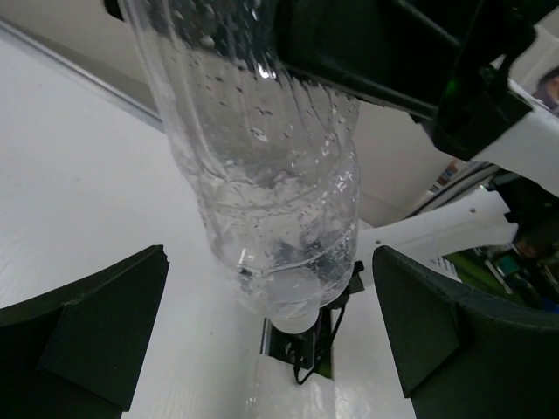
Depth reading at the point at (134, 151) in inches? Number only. 20.9
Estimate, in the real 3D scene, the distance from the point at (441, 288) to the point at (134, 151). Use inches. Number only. 20.9
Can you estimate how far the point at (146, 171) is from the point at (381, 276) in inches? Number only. 18.4
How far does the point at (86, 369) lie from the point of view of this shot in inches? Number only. 3.5
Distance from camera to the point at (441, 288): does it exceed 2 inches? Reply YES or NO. YES
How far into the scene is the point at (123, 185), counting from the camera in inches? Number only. 19.0
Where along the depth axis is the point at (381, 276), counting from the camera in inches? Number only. 5.4
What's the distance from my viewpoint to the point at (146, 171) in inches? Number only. 20.6
